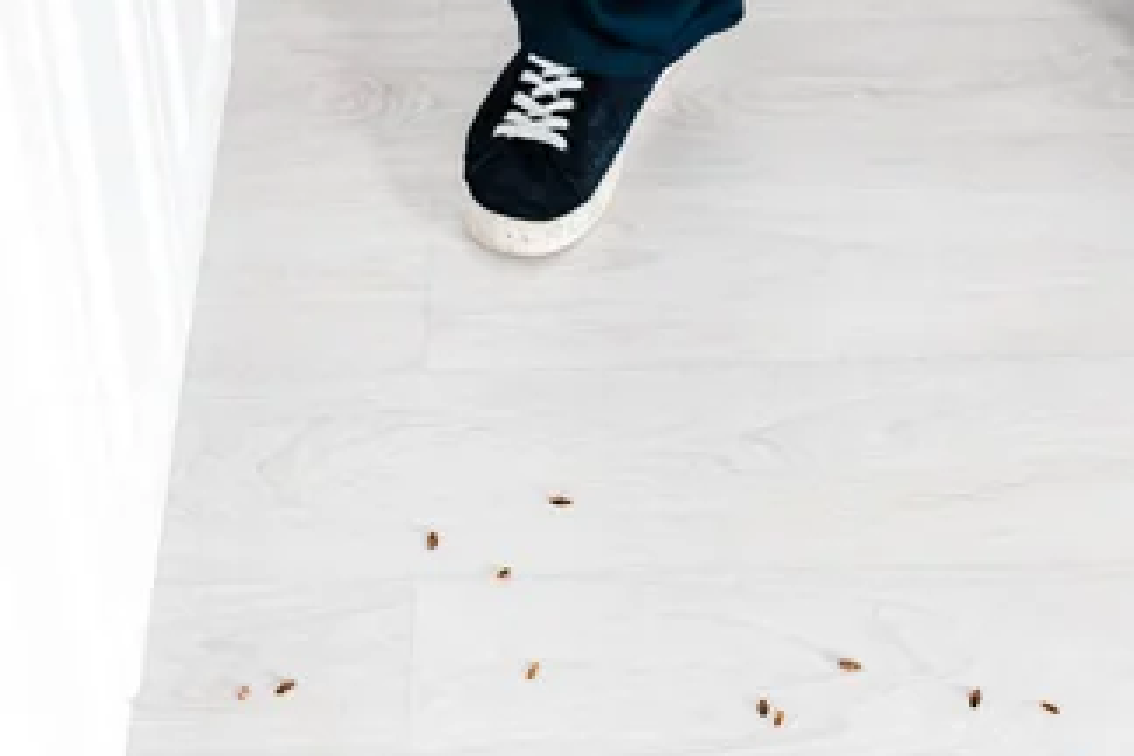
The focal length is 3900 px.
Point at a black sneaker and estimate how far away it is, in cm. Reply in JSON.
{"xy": [547, 155], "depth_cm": 296.2}
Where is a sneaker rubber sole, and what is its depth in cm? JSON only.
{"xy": [540, 229], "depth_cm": 295.6}
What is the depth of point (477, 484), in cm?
279.4
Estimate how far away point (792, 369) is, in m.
2.887
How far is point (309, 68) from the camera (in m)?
3.145
